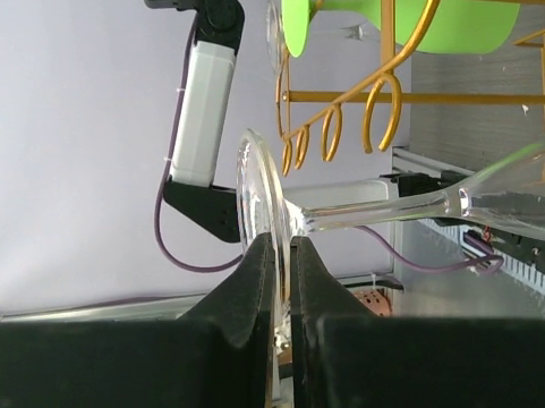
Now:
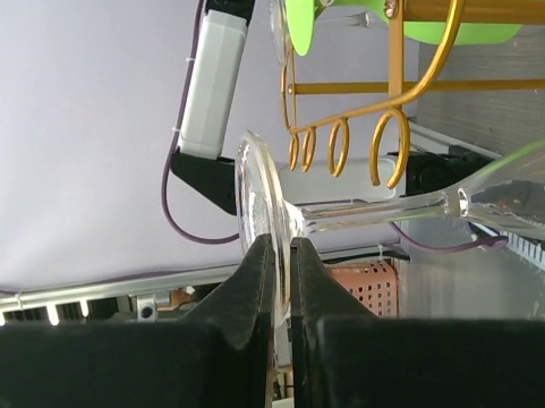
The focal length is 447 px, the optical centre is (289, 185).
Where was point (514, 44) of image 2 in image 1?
[503, 69]
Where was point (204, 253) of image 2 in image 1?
[197, 280]
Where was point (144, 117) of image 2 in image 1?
[139, 139]
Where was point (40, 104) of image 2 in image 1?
[35, 124]
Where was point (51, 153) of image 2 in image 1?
[43, 173]
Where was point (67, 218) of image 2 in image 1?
[55, 239]
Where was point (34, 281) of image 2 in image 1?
[17, 305]
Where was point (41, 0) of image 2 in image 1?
[43, 23]
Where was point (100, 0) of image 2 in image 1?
[101, 24]
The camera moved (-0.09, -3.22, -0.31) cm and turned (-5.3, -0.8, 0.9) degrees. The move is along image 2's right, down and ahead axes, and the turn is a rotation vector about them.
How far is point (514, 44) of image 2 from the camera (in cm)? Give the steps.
Match in image 1: (503, 69)
Lens distortion: small
Corrected for the turn = (503, 69) rotated by (5.3, 0.8, -0.9) degrees = (515, 19)
Disparity in y = 19 - 44 = -25 px
Pixels from centre = 19 - 185 = -166 px
Depth = (focal length * move down - pixels from centre * move ahead) / disparity = (447 * (-3.22) - (-166) * (-0.31)) / (-25) = (-1439.34 - 51.46) / (-25) = -1490.8 / (-25) = 59.6 cm
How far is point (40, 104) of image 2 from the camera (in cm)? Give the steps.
Match in image 1: (35, 124)
Lens distortion: small
Corrected for the turn = (35, 124) rotated by (5.3, 0.8, -0.9) degrees = (38, 86)
Disparity in y = 86 - 104 = -18 px
Pixels from centre = 86 - 185 = -99 px
Depth = (focal length * move down - pixels from centre * move ahead) / disparity = (447 * (-3.22) - (-99) * (-0.31)) / (-18) = (-1439.34 - 30.69) / (-18) = -1470.03 / (-18) = 81.7 cm
